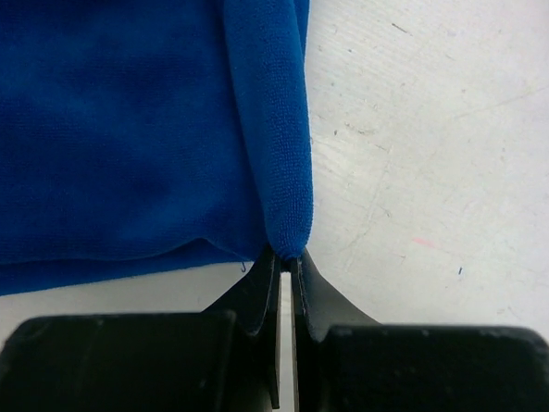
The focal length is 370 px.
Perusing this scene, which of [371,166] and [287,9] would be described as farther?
[371,166]

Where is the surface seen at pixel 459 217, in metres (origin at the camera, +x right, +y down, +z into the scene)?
(0.109, 0.007, 0.209)

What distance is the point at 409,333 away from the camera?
32 millimetres

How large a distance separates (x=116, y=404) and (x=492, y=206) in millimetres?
235

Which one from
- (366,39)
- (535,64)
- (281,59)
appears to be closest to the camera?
(281,59)

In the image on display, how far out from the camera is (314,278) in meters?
0.10

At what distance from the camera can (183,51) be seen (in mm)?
163

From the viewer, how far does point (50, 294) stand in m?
0.16

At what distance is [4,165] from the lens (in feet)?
0.49

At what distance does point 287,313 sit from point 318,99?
110mm

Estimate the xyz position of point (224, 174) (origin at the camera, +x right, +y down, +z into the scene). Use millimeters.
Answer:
(-23, -14, 169)

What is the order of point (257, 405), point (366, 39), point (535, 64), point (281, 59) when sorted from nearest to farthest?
point (257, 405) → point (281, 59) → point (366, 39) → point (535, 64)

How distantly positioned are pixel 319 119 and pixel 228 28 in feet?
0.20

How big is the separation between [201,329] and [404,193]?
0.18m

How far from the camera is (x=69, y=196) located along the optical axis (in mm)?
155

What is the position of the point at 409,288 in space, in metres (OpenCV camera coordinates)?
(0.078, 0.047, 0.205)

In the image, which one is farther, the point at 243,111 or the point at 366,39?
the point at 366,39

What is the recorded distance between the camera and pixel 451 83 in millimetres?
200

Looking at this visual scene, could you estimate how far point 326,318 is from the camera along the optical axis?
0.08m

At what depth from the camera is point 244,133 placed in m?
0.16

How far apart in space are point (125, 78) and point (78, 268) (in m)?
0.09

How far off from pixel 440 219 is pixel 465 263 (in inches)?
1.31
